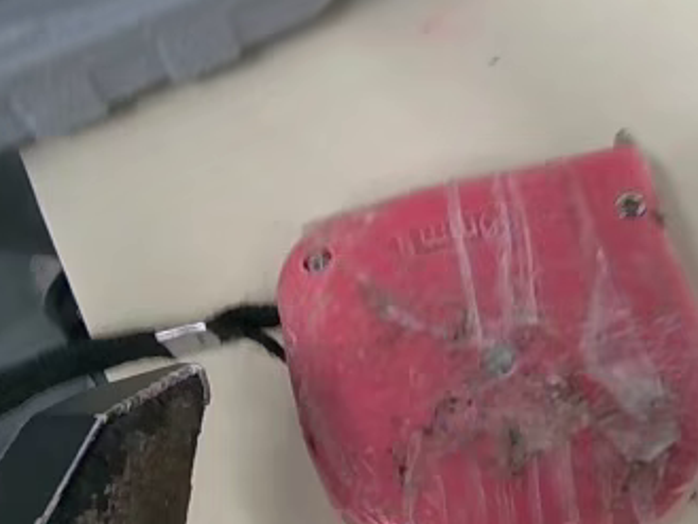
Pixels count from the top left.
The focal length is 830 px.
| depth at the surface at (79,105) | 146 millimeters |
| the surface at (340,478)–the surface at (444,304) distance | 27 millimeters |
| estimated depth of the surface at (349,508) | 103 millimeters |
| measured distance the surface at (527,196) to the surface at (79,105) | 77 millimeters |
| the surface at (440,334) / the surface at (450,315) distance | 3 millimeters |
